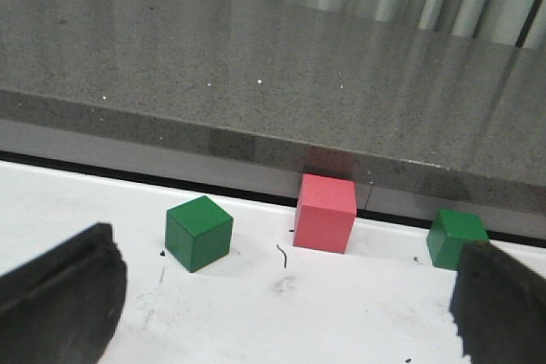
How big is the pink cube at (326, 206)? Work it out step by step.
Real size: about 8.0 cm
Endpoints: (320, 249), (331, 178)
Size in the image = sqrt((331 - 320)^2 + (249 - 178)^2) = 72 px
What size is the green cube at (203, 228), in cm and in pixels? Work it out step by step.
Real size: about 7.3 cm
Endpoints: (166, 247), (230, 216)
Size in the image = sqrt((230 - 166)^2 + (247 - 216)^2) = 71 px
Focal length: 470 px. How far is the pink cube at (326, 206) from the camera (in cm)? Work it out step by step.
Depth = focal length * real size / size in the image = 470 * 8.0 / 72 = 52.2 cm
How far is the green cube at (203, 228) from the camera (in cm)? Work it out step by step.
Depth = focal length * real size / size in the image = 470 * 7.3 / 71 = 48.3 cm
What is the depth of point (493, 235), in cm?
59.5
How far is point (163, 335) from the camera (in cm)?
39.9
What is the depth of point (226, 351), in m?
0.397
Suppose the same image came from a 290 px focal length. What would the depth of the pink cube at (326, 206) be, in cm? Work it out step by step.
Depth = focal length * real size / size in the image = 290 * 8.0 / 72 = 32.2 cm
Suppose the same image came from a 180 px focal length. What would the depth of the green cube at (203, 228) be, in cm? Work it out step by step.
Depth = focal length * real size / size in the image = 180 * 7.3 / 71 = 18.5 cm
